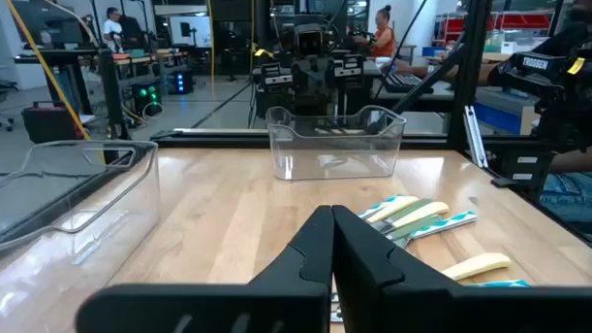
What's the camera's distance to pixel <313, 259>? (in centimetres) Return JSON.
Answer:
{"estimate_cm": 6.7}
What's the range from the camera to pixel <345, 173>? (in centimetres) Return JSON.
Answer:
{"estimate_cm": 59.2}
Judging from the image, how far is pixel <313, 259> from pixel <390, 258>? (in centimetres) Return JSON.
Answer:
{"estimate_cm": 1.7}
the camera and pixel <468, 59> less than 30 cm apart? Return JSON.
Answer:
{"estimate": false}
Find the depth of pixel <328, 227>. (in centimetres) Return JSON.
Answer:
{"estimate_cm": 8.5}
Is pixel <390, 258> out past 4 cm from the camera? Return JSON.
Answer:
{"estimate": true}
